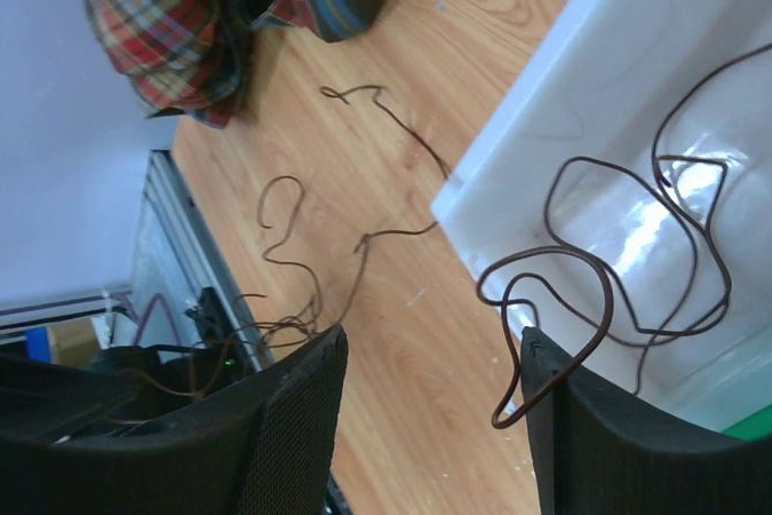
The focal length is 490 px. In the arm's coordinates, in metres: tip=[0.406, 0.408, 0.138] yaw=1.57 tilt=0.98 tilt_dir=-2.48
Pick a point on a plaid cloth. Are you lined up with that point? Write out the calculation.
Plaid cloth: pixel (175, 42)
Where the gripper would land, going straight down: (601, 288)
Offset right in the image ≈ -0.294 m
Offset up in the image ≈ 0.151 m
Image right, in the arm's axes = (cos(yaw), sin(yaw)) = (cos(1.57), sin(1.57)) = (0.001, 1.000)
Image up, in the arm's axes = (-sin(yaw), cos(yaw)) = (-1.000, 0.001)
Move = offset right × image right + offset up × image up = -0.294 × (0.001, 1.000) + 0.151 × (-1.000, 0.001) = (-0.151, -0.294) m
Goal = tip + move = (0.406, 0.408) + (-0.151, -0.294) = (0.255, 0.114) m
Distance to move = √((-0.151)² + (-0.294)²) = 0.331 m
Lined up (within 0.02 m)? 0.331 ≥ 0.02, so no
